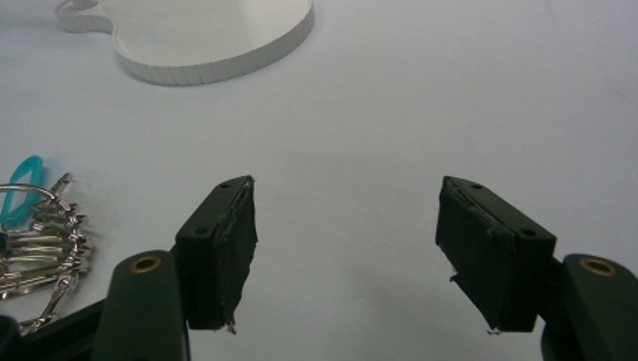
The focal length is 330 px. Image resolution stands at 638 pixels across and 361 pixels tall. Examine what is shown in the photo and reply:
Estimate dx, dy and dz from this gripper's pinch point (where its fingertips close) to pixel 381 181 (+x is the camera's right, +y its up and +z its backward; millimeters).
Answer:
(24, 6, -56)

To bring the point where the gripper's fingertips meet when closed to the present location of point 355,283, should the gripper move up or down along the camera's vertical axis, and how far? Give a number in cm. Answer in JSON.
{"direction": "down", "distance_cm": 3.7}

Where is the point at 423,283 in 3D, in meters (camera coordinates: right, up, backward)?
(0.043, -0.043, -0.134)

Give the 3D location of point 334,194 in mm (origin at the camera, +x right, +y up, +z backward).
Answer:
(8, -7, -166)

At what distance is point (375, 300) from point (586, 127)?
15.4 cm

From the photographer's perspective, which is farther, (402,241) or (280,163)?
(280,163)

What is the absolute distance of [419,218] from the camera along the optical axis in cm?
15.3

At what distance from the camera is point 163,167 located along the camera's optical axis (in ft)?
0.615

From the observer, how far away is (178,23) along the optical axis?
271mm

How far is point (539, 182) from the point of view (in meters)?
0.159

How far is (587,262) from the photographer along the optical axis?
0.064 metres

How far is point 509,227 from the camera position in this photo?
0.227 feet

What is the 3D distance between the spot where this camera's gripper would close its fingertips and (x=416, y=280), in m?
0.053

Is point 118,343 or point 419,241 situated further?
point 419,241

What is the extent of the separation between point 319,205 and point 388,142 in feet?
0.184

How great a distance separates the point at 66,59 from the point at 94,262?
8.57 inches

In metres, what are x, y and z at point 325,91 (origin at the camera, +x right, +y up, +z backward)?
(0.005, 0.059, -0.217)

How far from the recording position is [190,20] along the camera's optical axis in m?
0.273

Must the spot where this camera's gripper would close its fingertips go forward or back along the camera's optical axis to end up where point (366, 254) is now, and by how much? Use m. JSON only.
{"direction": "forward", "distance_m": 0.032}

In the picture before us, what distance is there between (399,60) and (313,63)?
0.061m

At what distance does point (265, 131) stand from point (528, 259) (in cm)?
15.9

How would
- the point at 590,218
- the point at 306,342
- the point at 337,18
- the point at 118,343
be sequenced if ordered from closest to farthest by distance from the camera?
the point at 118,343, the point at 306,342, the point at 590,218, the point at 337,18

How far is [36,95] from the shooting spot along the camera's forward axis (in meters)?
0.247

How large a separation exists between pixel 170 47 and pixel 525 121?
247 mm

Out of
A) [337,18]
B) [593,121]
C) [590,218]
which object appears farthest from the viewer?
[337,18]

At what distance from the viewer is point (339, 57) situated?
0.239 m
